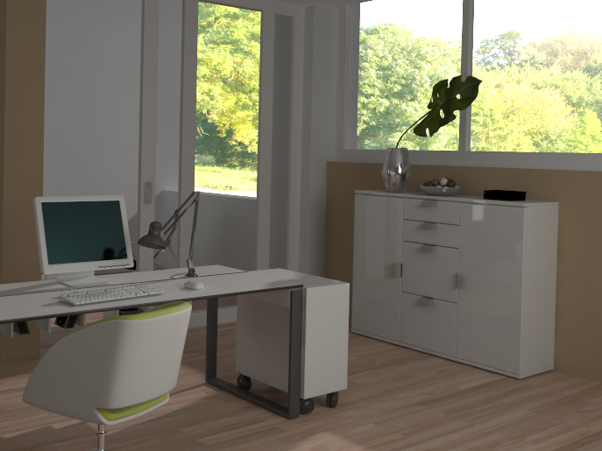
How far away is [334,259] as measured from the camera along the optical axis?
21.8ft

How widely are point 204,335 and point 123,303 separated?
242 centimetres

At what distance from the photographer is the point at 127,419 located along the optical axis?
2803mm

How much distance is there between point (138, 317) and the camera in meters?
2.66

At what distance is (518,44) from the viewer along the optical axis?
17.2 feet

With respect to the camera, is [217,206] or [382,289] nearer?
[382,289]

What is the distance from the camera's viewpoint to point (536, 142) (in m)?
5.17

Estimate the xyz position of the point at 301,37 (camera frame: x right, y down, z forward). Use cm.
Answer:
(1, -162, 653)

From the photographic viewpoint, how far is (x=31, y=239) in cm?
508

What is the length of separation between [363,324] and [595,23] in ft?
8.83

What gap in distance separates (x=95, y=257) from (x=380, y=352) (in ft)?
7.59

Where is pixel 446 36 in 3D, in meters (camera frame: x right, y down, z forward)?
(1.10, -1.43, 5.72)

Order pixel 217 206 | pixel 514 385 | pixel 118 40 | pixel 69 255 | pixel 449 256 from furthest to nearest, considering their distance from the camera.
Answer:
1. pixel 118 40
2. pixel 217 206
3. pixel 449 256
4. pixel 514 385
5. pixel 69 255

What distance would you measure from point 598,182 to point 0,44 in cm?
388

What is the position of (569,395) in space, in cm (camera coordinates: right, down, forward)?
(156, 99, 453)

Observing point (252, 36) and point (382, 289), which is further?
point (252, 36)

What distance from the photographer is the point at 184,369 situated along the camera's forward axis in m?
4.93

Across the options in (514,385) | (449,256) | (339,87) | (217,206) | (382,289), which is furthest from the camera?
(339,87)

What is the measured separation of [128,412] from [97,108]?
19.9 ft

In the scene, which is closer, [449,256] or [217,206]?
[449,256]

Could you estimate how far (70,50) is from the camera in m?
8.06

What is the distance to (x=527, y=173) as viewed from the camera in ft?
16.8

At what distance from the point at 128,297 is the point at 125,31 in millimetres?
5620
